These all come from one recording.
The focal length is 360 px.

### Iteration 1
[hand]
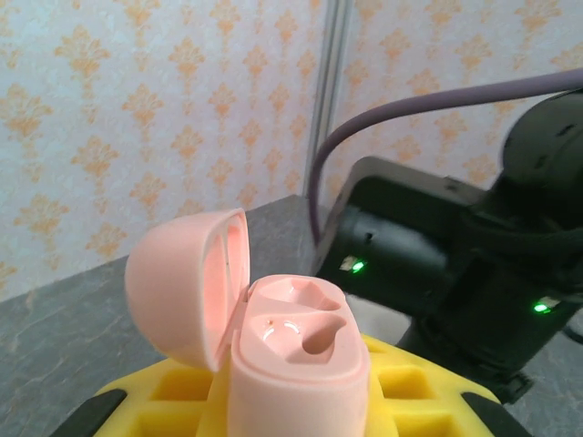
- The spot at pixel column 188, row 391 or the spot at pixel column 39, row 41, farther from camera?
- The farther one is the spot at pixel column 39, row 41.

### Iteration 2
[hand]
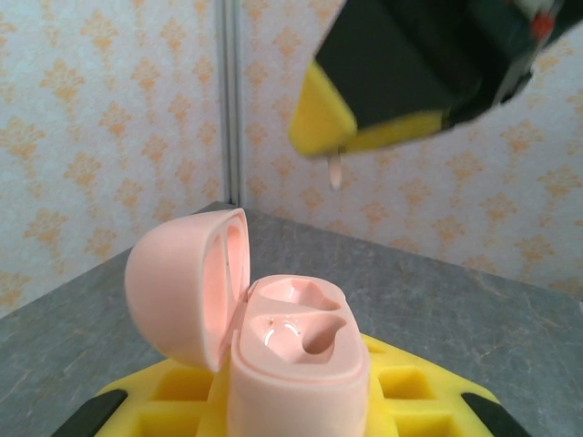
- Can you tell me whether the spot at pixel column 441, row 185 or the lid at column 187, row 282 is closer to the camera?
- the lid at column 187, row 282
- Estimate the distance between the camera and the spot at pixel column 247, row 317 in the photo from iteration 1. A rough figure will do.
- Looks like 6 centimeters.
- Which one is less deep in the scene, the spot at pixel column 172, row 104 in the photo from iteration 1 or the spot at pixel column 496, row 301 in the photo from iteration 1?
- Should be the spot at pixel column 496, row 301 in the photo from iteration 1.
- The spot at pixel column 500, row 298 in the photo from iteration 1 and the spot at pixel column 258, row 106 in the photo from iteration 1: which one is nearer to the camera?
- Going with the spot at pixel column 500, row 298 in the photo from iteration 1.
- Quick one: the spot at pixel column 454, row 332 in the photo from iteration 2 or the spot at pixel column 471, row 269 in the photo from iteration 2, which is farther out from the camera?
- I think the spot at pixel column 471, row 269 in the photo from iteration 2.
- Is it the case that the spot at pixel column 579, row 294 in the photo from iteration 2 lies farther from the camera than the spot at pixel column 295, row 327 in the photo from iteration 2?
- yes
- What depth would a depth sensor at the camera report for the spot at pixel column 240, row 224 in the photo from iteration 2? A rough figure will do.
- Maybe 8 centimeters.
